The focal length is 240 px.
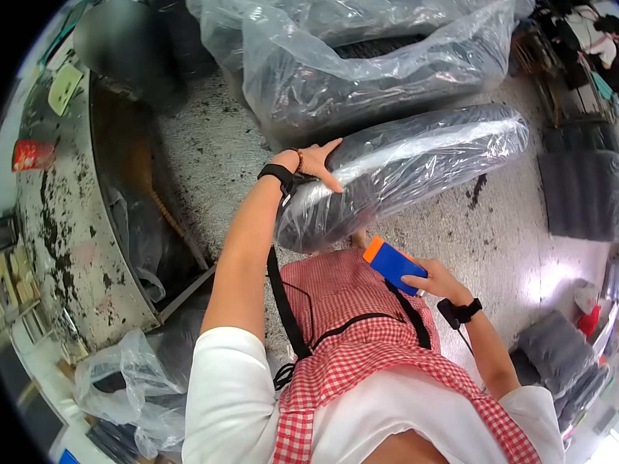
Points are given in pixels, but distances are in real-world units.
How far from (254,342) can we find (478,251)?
5.641ft

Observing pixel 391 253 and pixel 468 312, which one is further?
pixel 391 253

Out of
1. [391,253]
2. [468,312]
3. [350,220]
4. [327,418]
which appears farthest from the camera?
[350,220]

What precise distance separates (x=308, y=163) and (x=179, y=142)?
1.225 meters

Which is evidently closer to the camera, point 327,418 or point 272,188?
point 327,418

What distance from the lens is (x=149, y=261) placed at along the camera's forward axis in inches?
33.43

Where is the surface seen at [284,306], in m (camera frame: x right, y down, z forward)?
(-0.061, 0.174, 0.542)

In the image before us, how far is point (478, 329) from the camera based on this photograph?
1.049 feet

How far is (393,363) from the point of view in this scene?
7.17 inches

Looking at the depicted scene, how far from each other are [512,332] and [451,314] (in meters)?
2.284

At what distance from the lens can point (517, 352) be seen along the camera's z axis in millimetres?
1539

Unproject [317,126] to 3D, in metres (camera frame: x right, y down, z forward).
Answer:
(0.012, -0.230, 0.481)

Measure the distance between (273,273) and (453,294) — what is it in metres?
0.436

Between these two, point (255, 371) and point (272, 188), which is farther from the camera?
point (272, 188)

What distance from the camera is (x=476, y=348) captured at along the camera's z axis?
32.2 cm

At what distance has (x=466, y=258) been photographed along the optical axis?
1.390 metres

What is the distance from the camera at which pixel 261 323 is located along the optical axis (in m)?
0.242

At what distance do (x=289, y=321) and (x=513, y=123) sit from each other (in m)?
0.770

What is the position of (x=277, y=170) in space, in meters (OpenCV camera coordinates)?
(-0.052, -0.098, 0.371)

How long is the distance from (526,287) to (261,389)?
2490mm

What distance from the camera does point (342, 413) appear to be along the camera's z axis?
170 mm

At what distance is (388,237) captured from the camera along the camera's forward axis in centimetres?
134.2

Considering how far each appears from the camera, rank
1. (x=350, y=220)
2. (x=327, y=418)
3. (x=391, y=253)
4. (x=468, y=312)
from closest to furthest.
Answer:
(x=327, y=418) → (x=468, y=312) → (x=391, y=253) → (x=350, y=220)
